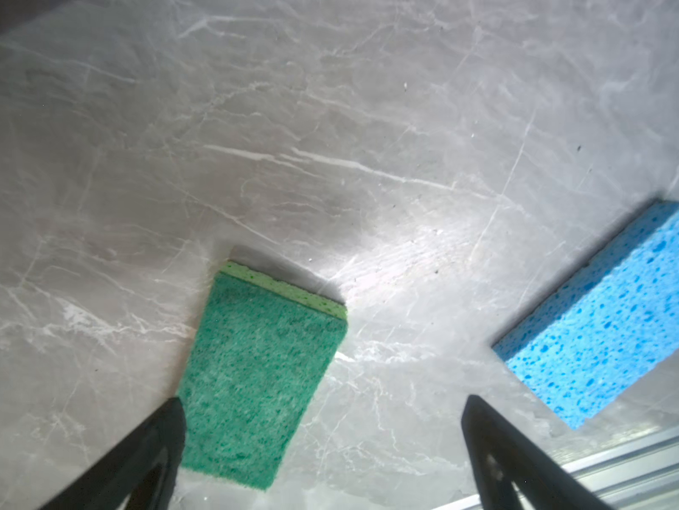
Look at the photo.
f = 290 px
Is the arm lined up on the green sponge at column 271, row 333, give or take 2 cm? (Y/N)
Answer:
N
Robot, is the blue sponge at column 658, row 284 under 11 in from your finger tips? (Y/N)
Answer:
Y
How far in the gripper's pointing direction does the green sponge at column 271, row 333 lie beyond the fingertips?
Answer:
4.9 cm
